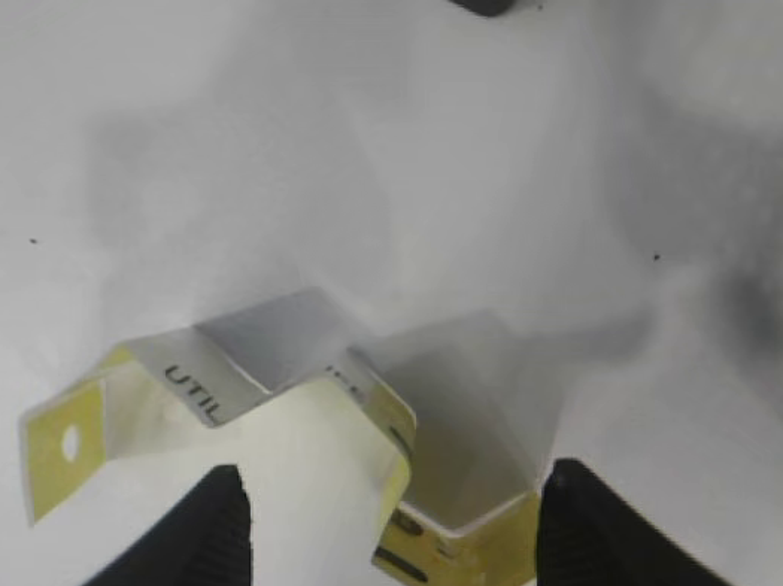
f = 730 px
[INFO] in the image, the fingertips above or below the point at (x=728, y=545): above
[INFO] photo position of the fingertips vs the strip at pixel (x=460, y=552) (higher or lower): higher
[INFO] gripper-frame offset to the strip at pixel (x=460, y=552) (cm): right: 1.6; down: 4.0; forward: 2.8
